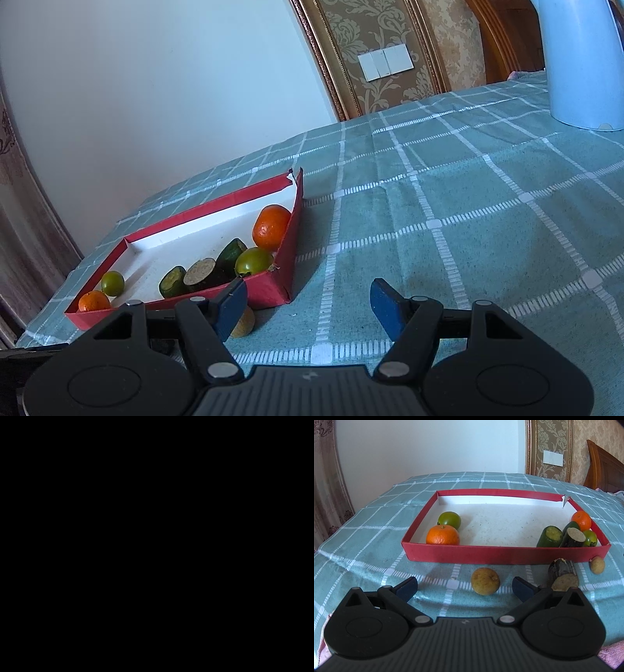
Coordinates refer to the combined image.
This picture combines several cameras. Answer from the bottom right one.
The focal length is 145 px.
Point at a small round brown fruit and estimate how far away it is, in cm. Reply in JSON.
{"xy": [485, 581], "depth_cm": 13.6}
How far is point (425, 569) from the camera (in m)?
0.18
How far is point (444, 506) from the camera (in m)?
0.31
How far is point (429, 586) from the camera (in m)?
0.16
